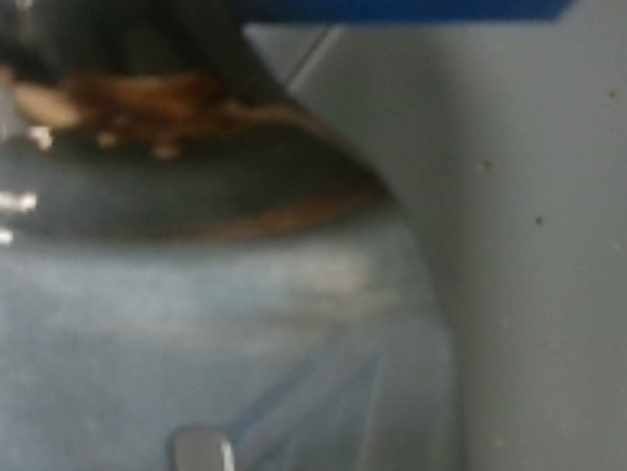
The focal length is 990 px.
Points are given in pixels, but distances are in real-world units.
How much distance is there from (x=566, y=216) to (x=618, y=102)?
1.6cm

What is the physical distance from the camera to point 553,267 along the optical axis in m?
0.13

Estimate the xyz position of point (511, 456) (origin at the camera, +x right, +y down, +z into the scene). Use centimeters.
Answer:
(2.8, 3.1, 13.7)

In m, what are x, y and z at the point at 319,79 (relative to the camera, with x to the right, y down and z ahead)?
(0.001, -0.018, 0.118)

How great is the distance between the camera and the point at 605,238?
0.13 meters

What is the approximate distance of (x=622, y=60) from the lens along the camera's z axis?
121mm

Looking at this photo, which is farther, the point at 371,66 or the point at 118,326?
the point at 371,66

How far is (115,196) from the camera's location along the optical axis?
0.08 meters

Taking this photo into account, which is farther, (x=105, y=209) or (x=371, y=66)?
(x=371, y=66)

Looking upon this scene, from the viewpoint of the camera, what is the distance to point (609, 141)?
0.406 ft

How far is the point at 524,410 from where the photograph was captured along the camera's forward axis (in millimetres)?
135

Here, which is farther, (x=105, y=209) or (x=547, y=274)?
(x=547, y=274)

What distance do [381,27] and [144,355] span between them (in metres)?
0.05

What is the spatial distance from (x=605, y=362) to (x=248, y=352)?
66mm

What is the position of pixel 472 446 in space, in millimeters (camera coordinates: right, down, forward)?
(22, 29, 136)

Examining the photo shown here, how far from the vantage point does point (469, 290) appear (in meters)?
0.13

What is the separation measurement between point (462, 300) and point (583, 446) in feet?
0.10

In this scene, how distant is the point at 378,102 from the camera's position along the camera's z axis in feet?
0.39

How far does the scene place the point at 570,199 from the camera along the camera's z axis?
126mm
